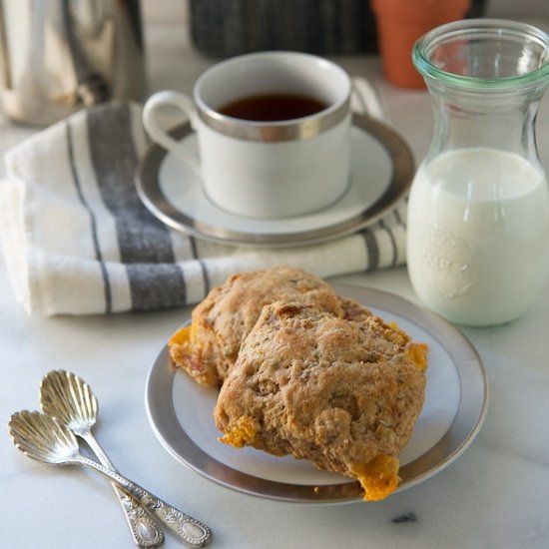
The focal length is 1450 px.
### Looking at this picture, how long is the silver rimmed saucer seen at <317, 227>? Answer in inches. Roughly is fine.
6 in.

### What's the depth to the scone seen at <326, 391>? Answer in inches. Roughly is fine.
24 in.

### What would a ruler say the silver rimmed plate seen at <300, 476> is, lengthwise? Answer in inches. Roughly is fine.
6 in.

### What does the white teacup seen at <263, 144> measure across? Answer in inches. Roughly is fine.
4 in.

